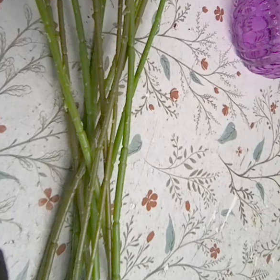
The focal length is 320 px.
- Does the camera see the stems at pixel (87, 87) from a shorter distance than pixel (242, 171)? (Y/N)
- Y
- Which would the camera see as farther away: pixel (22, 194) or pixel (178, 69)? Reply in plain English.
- Comparing pixel (178, 69) and pixel (22, 194), the more distant object is pixel (178, 69).
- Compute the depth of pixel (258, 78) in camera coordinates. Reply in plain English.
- The distance from the camera to pixel (258, 78) is 15.4 inches.
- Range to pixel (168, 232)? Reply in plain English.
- The scene depth at pixel (168, 232) is 12.4 inches.
